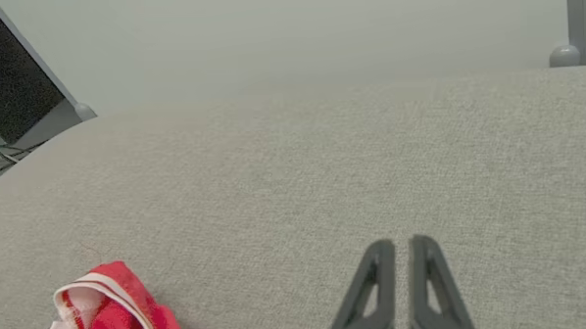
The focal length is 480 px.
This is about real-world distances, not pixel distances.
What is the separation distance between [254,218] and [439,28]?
44.9 centimetres

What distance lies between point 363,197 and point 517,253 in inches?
4.22

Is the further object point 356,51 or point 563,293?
point 356,51

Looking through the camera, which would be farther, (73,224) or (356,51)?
(356,51)

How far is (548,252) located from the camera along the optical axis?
0.680 ft

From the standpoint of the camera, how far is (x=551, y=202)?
230mm

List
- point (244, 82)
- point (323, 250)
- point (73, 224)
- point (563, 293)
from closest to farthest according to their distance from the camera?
point (563, 293) → point (323, 250) → point (73, 224) → point (244, 82)

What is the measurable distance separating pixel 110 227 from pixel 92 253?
2.6 cm

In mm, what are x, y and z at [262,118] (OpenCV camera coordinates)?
(-27, -40, 460)

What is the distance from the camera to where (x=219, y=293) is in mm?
281

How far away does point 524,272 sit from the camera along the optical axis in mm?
204

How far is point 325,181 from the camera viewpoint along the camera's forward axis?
32.6cm

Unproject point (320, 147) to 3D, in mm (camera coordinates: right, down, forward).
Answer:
(21, -13, 367)

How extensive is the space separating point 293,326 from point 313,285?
0.025 metres

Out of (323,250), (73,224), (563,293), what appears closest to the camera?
(563,293)

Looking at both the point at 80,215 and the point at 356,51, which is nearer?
the point at 80,215

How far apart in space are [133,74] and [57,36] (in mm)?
160

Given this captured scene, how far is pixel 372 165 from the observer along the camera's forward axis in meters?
0.320

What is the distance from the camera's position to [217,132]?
1.536ft

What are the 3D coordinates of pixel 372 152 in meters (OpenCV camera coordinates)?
(0.055, -0.009, 0.335)

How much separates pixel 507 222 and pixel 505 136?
0.263ft

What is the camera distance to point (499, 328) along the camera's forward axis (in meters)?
0.189

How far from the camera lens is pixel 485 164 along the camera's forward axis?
0.905ft
